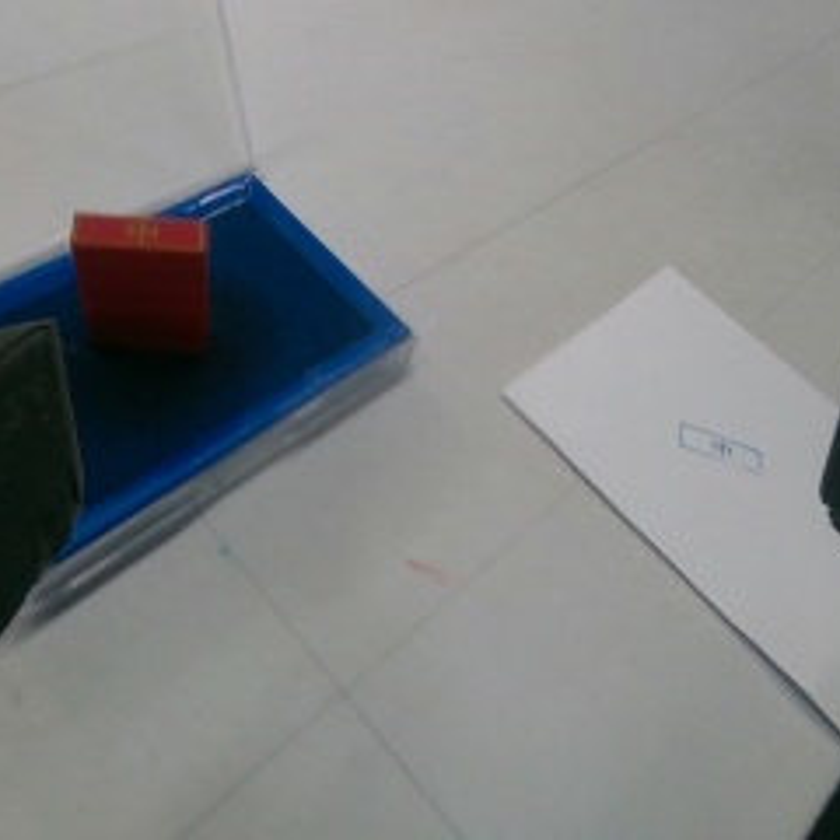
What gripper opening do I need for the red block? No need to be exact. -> Around 3cm.
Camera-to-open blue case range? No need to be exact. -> Around 23cm.
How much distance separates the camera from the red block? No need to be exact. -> Around 19cm.
